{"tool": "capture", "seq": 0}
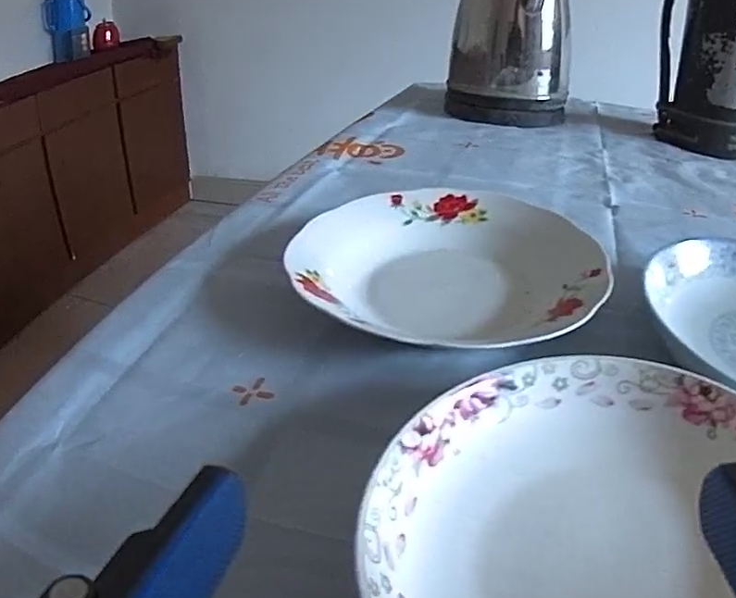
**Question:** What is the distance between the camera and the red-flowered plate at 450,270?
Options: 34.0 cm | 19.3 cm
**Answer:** 34.0 cm

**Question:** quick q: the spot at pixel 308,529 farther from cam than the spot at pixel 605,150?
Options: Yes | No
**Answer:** No

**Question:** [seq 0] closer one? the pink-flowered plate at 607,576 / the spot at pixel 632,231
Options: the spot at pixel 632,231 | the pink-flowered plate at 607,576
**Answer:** the pink-flowered plate at 607,576

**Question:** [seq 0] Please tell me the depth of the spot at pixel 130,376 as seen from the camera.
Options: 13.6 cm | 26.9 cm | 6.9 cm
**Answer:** 26.9 cm

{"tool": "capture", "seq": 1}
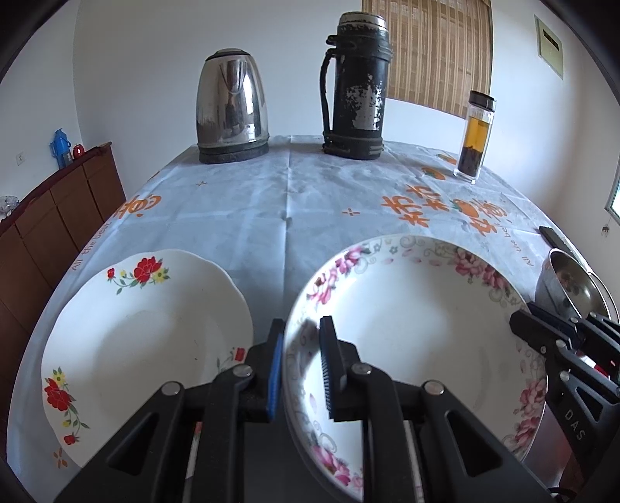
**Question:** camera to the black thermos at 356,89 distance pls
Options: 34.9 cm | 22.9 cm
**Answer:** 34.9 cm

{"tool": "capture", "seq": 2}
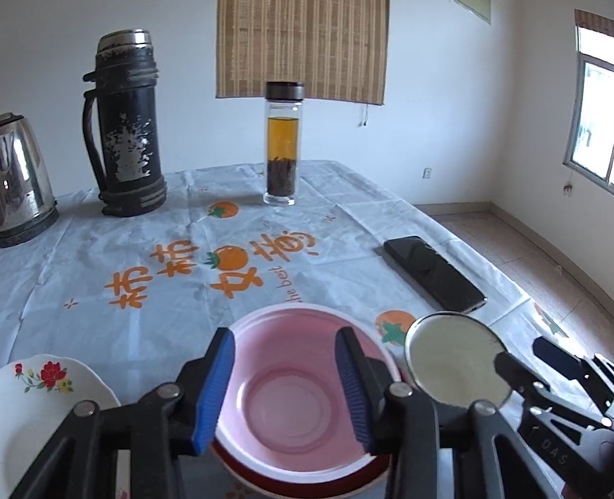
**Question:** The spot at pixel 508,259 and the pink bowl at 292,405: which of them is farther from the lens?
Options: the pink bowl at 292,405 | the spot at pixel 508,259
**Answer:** the spot at pixel 508,259

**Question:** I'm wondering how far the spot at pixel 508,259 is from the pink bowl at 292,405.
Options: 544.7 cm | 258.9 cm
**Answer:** 258.9 cm

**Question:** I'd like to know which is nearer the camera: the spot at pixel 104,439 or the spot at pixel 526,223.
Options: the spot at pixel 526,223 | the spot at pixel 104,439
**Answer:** the spot at pixel 104,439

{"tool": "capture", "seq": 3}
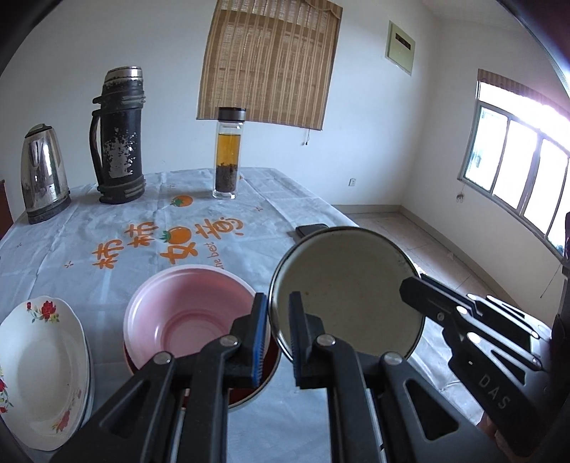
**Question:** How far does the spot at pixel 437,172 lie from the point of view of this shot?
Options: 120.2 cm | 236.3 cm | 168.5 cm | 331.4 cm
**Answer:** 236.3 cm

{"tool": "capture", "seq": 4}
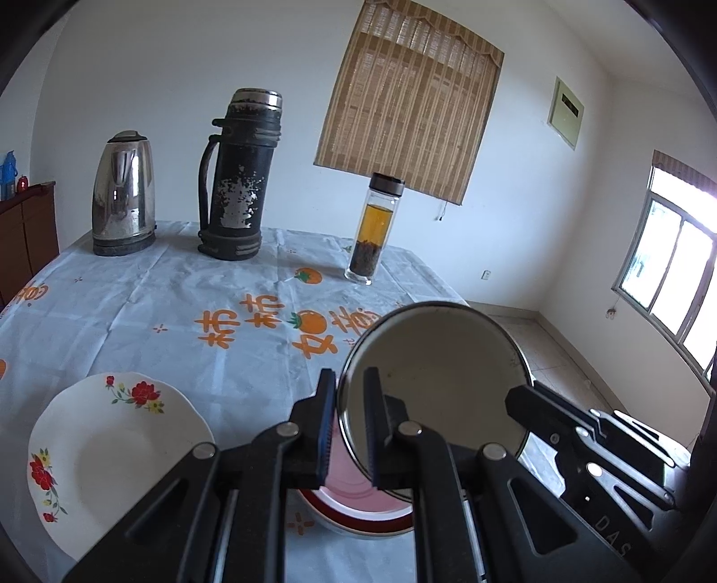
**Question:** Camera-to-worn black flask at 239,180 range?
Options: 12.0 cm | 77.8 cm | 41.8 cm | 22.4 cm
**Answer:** 41.8 cm

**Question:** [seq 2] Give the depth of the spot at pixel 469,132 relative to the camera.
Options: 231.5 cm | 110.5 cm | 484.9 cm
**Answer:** 231.5 cm

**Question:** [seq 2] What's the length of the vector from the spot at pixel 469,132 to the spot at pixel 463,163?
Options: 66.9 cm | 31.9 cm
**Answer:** 31.9 cm

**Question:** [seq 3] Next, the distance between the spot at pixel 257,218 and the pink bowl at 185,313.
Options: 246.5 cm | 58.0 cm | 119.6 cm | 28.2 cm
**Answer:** 28.2 cm

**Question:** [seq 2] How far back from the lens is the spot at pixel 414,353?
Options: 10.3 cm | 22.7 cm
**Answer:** 22.7 cm

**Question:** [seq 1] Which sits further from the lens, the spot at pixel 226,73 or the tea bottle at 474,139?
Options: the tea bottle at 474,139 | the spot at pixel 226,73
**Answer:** the tea bottle at 474,139

